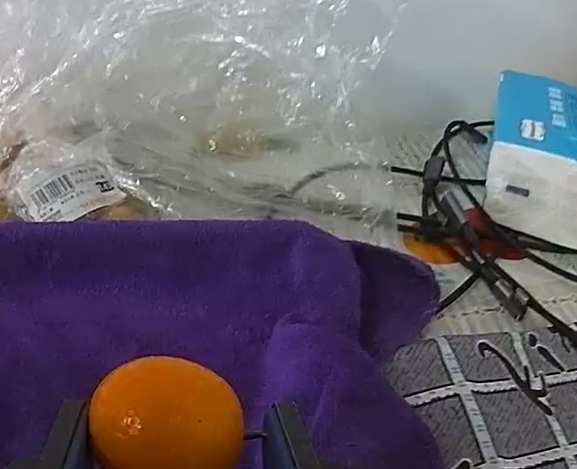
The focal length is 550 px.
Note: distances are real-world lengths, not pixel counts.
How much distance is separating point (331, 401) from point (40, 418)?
0.387ft

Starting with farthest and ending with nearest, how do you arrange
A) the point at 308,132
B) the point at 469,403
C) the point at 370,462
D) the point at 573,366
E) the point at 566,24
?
the point at 566,24
the point at 308,132
the point at 573,366
the point at 469,403
the point at 370,462

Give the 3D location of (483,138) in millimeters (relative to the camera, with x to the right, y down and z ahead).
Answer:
(158, -77, 418)

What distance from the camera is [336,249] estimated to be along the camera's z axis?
0.249 m

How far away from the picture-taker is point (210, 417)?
0.102 meters

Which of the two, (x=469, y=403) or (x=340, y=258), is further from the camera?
(x=340, y=258)

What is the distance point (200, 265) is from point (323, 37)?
131mm

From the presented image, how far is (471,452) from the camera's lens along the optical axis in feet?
0.657

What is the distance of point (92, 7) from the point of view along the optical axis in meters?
0.299

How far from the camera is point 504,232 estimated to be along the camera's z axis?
315 mm

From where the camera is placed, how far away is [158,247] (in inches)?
9.90

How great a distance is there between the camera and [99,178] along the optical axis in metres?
0.280

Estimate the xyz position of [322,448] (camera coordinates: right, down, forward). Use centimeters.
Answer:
(1.3, 6.9, 17.1)

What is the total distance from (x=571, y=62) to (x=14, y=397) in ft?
1.645

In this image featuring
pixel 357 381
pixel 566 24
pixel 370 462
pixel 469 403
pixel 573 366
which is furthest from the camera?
pixel 566 24

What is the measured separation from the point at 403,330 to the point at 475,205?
0.396 feet

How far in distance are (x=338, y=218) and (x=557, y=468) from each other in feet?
0.586

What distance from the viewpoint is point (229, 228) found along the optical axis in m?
0.253

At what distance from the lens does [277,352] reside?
22.0 cm

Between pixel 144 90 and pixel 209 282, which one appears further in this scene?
pixel 144 90

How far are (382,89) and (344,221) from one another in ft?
0.501

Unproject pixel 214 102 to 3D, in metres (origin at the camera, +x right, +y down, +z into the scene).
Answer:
(-0.042, -0.080, 0.323)

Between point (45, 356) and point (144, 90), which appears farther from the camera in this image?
point (144, 90)
